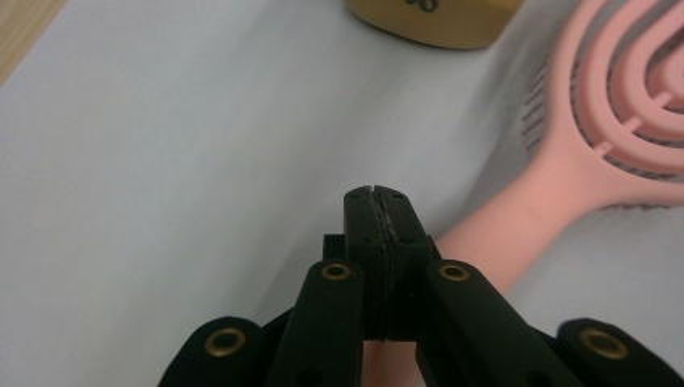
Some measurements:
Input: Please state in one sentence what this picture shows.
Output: The picture shows a black gripper positioned above a pink hairbrush on a white surface, with part of a yellowish-brown object visible at the top.
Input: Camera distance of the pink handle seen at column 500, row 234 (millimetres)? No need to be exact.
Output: About 104 mm.
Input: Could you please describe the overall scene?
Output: A black gripper with brass-coloured fittings at its joints extends into view from the bottom, above a white surface. A pink hairbrush with a looping openwork head lies on the right, its handle passing beneath the gripper. Part of a yellowish-brown object with dark markings is visible at the top, and a wood-toned area appears in the upper left corner.
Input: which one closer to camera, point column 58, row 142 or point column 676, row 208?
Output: Point column 676, row 208.
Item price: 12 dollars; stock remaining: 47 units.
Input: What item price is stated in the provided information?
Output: 12 dollars
